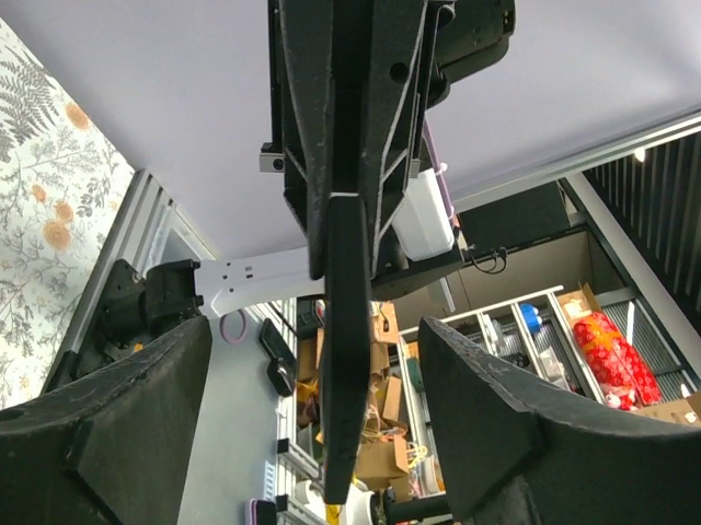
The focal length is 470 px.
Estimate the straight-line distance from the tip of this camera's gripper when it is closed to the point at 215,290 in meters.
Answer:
0.426

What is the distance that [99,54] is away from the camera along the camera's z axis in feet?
2.171

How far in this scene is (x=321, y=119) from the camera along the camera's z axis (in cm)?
17.5

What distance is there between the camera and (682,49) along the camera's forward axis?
734 mm

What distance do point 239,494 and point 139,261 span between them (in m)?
0.412

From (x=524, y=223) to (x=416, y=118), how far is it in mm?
940

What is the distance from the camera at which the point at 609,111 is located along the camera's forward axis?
79.7cm

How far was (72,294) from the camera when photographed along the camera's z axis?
1.836 ft

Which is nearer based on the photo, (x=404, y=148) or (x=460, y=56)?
(x=404, y=148)

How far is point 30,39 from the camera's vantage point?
2.077ft

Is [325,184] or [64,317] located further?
[64,317]

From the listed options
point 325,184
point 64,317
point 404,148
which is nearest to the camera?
point 325,184

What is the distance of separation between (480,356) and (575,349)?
433.9 centimetres

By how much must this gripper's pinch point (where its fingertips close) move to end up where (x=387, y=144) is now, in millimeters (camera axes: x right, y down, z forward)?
(25, -64, 26)

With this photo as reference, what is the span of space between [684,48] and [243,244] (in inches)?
31.52

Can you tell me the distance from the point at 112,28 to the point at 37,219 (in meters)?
0.297

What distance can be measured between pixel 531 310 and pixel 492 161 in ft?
12.545

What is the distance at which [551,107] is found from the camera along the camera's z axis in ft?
2.575

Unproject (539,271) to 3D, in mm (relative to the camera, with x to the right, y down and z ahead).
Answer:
(1762, 88, 4522)

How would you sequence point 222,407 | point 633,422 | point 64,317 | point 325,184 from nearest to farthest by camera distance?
1. point 633,422
2. point 325,184
3. point 64,317
4. point 222,407

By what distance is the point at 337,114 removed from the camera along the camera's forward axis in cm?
19.8

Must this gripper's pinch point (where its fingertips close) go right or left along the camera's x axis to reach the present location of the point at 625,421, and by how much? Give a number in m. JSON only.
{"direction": "right", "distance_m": 0.052}

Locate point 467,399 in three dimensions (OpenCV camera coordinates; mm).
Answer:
(24, 29, 100)

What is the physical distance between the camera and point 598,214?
444.2 cm

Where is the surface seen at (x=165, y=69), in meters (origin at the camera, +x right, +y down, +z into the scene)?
(-0.277, -0.290, 0.689)

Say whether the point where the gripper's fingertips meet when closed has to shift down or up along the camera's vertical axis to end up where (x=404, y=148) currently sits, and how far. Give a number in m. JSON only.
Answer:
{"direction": "up", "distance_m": 0.072}

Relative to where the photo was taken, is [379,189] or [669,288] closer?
[379,189]
